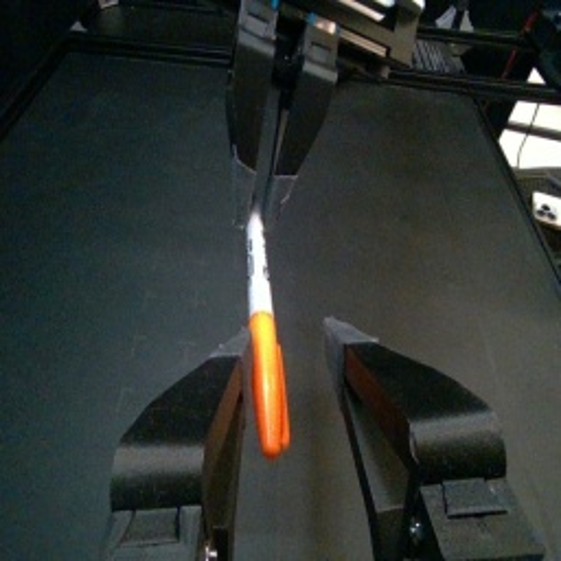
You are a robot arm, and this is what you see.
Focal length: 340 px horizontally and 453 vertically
Prompt: The spot at pixel column 459, row 327: more than 7 in from the lens or not?
[A] No [B] Yes
Response: B

Prompt: Which one is more distant from the lens: the spot at pixel column 491, row 321 or the spot at pixel column 73, row 104?
[A] the spot at pixel column 491, row 321 [B] the spot at pixel column 73, row 104
Response: B

Prompt: camera to the spot at pixel column 42, row 305 distance pls
[A] 65.0 in [B] 6.2 in [C] 29.6 in [D] 13.5 in
Response: D

Prompt: Distance of the spot at pixel column 535, row 509 from the lens?
[A] 11.2 in [B] 20.6 in [C] 37.9 in [D] 69.8 in
Response: A

Prompt: How far is the spot at pixel column 413, row 167 from where the picture was taken?
[A] 30.9 in [B] 19.6 in
Response: B

Prompt: how far away is the spot at pixel column 388, row 204 from the camera in this shot
[A] 25.9 in [B] 17.9 in
Response: B

Prompt: Can you measure the spot at pixel column 73, row 104 to the spot at pixel column 535, row 509?
[A] 26.5 in [B] 13.4 in [C] 52.4 in [D] 103.7 in
Response: A

